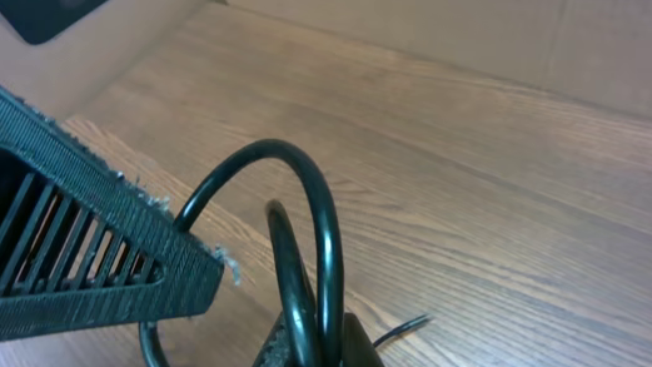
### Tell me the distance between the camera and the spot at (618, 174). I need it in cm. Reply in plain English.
Depth: 46.0 centimetres.

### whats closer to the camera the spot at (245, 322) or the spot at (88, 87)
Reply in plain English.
That's the spot at (245, 322).

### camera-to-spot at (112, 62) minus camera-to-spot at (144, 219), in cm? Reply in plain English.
The spot at (112, 62) is 71.0 centimetres farther back.

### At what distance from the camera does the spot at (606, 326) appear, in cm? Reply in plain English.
The depth is 37.8 centimetres.

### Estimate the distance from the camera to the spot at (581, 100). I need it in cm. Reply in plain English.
53.1 centimetres or so.

